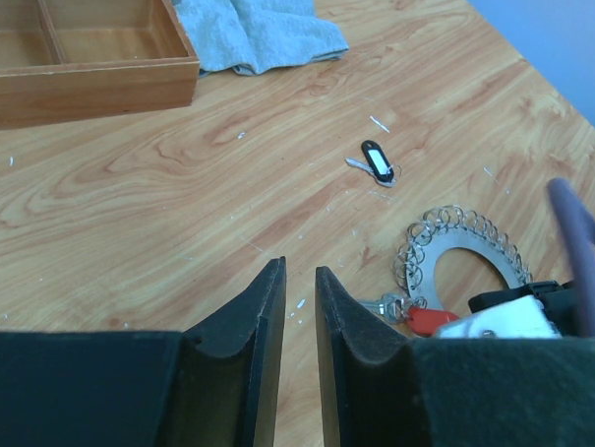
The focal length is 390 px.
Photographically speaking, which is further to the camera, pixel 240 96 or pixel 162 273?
pixel 240 96

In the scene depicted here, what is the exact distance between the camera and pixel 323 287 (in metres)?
0.114

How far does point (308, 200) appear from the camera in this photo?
0.328 m

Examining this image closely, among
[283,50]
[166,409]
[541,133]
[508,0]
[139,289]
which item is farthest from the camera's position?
[508,0]

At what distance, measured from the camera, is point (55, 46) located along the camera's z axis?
24.9cm

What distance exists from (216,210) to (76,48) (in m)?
0.174

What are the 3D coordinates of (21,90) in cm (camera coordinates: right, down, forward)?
(-17.3, -8.4, 23.9)

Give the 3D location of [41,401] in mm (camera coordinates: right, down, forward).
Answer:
(-21, 15, 31)

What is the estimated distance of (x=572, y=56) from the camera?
1.972 ft

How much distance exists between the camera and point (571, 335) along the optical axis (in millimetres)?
189

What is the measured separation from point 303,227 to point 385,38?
1.013 feet

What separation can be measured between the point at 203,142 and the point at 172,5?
11.0cm

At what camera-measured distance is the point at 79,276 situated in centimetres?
23.8

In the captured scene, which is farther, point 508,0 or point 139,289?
point 508,0

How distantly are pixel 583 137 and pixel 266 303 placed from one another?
2.143ft

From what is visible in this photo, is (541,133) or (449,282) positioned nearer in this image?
(449,282)

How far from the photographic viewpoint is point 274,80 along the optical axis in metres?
0.377

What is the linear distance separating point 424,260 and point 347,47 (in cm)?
23.9

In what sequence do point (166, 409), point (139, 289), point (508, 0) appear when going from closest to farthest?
point (166, 409) → point (139, 289) → point (508, 0)

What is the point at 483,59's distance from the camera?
55.4 centimetres

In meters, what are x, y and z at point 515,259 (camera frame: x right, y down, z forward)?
(0.221, 0.036, 0.384)

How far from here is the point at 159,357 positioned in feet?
0.110

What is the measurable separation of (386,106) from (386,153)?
0.218ft
